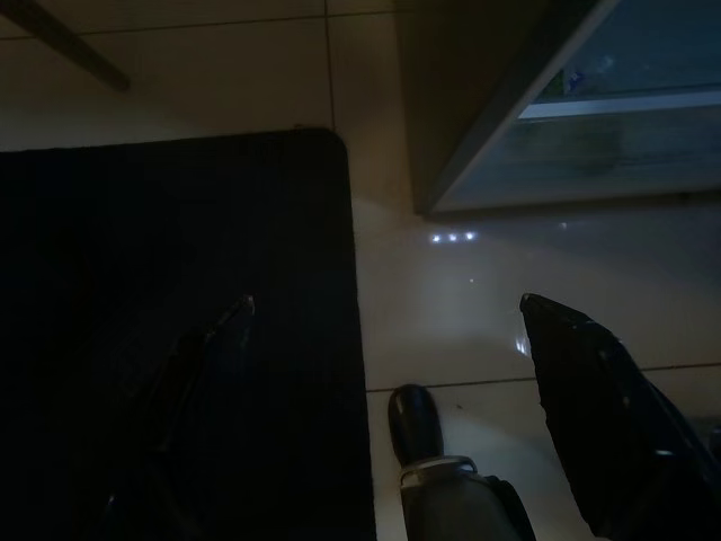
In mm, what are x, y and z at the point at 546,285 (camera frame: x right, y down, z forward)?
(256, 24, 645)

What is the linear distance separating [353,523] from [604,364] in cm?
60.9

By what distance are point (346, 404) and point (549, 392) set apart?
544 mm

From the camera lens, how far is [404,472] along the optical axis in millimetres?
452

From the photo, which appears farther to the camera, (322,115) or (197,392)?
(322,115)

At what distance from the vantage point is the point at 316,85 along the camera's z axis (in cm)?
68.9

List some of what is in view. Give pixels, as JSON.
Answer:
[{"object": "dark mat", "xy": [169, 339]}]

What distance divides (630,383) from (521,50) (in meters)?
0.189

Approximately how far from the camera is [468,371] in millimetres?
625

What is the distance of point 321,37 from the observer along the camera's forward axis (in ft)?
2.306

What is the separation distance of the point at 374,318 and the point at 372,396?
10.4 centimetres

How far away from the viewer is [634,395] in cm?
7.2

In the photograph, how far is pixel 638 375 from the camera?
0.075 metres

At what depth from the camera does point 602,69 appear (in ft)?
1.352

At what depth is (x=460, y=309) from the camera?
635 millimetres

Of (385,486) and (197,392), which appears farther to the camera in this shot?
(385,486)

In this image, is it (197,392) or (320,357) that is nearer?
(197,392)

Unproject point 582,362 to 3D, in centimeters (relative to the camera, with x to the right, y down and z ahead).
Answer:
(3.9, 1.7, 8.2)
